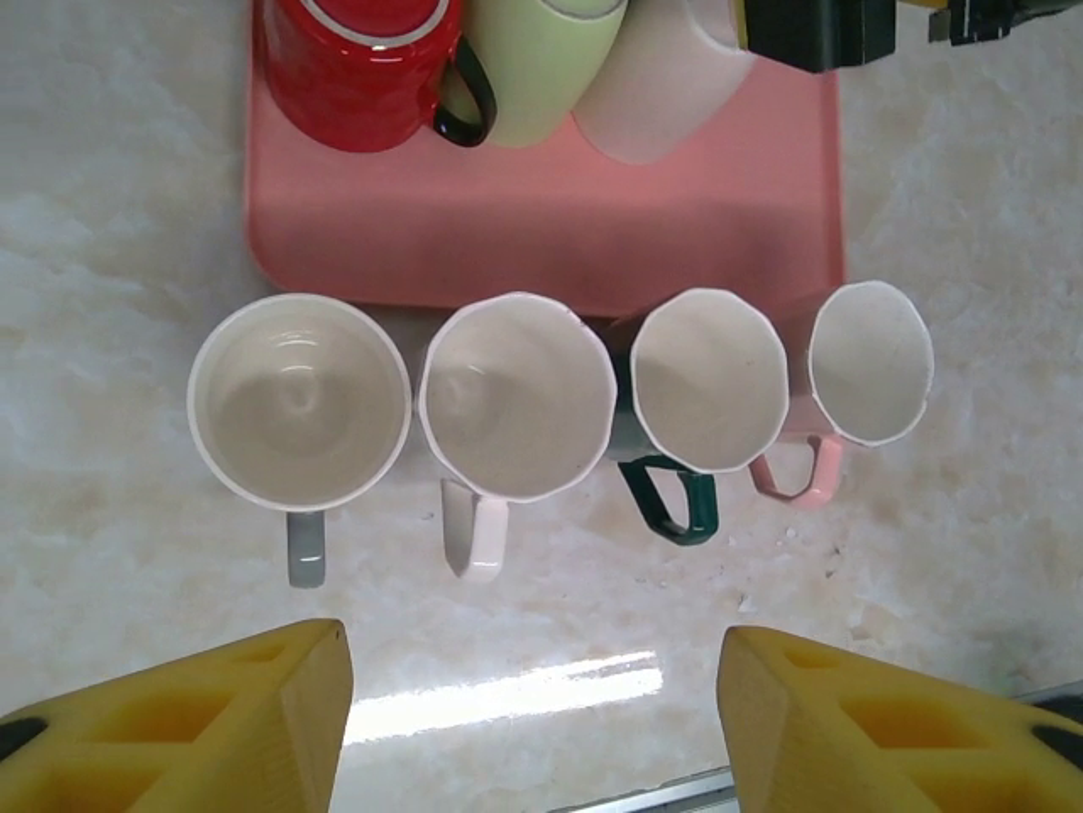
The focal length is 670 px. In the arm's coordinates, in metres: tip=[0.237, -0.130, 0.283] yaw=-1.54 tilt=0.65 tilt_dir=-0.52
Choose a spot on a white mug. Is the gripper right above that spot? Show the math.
White mug: at (298, 385)
Spot straight below the gripper: (340, 517)
Error right in the image ≈ -0.024 m
Error up in the image ≈ 0.068 m
Image right, in the arm's axes = (cos(yaw), sin(yaw)) = (cos(-1.54), sin(-1.54)) = (0.031, -1.000)
Image up, in the arm's axes = (-sin(yaw), cos(yaw)) = (1.000, 0.031)
Move = error right × image right + error up × image up = -0.024 × (0.031, -1.000) + 0.068 × (1.000, 0.031) = (0.067, 0.026) m
Goal = tip + move = (0.237, -0.130) + (0.067, 0.026) = (0.304, -0.104) m
Distance to move = √(0.067² + 0.026²) = 0.072 m
Lined up (within 0.02 m)? 0.072 ≥ 0.02, so no
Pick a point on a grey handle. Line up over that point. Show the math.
Grey handle: at (307, 554)
Spot straight below the gripper: (340, 517)
Error right in the image ≈ -0.021 m
Error up in the image ≈ -0.007 m
Image right, in the arm's axes = (cos(yaw), sin(yaw)) = (cos(-1.54), sin(-1.54)) = (0.031, -1.000)
Image up, in the arm's axes = (-sin(yaw), cos(yaw)) = (1.000, 0.031)
Move = error right × image right + error up × image up = -0.021 × (0.031, -1.000) + (-0.007) × (1.000, 0.031) = (-0.008, 0.021) m
Goal = tip + move = (0.237, -0.130) + (-0.008, 0.021) = (0.229, -0.109) m
Distance to move = √((-0.008)² + 0.021²) = 0.022 m
Already lined up (within 0.02 m)? 0.022 ≥ 0.02, so no
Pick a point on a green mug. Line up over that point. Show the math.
Green mug: at (698, 363)
Spot straight below the gripper: (340, 517)
Error right in the image ≈ 0.162 m
Error up in the image ≈ 0.080 m
Image right, in the arm's axes = (cos(yaw), sin(yaw)) = (cos(-1.54), sin(-1.54)) = (0.031, -1.000)
Image up, in the arm's axes = (-sin(yaw), cos(yaw)) = (1.000, 0.031)
Move = error right × image right + error up × image up = 0.162 × (0.031, -1.000) + 0.080 × (1.000, 0.031) = (0.085, -0.160) m
Goal = tip + move = (0.237, -0.130) + (0.085, -0.160) = (0.322, -0.290) m
Distance to move = √(0.085² + (-0.160)²) = 0.181 m
Already lined up (within 0.02 m)? 0.181 ≥ 0.02, so no
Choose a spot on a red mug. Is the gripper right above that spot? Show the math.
Red mug: at (359, 92)
Spot straight below the gripper: (340, 517)
Error right in the image ≈ -0.005 m (measured parallel to the ground, though from here the point appears right of the landing spot)
Error up in the image ≈ 0.195 m
Image right, in the arm's axes = (cos(yaw), sin(yaw)) = (cos(-1.54), sin(-1.54)) = (0.031, -1.000)
Image up, in the arm's axes = (-sin(yaw), cos(yaw)) = (1.000, 0.031)
Move = error right × image right + error up × image up = -0.005 × (0.031, -1.000) + 0.195 × (1.000, 0.031) = (0.195, 0.011) m
Goal = tip + move = (0.237, -0.130) + (0.195, 0.011) = (0.432, -0.119) m
Distance to move = √(0.195² + 0.011²) = 0.195 m
Lined up (within 0.02 m)? 0.195 ≥ 0.02, so no
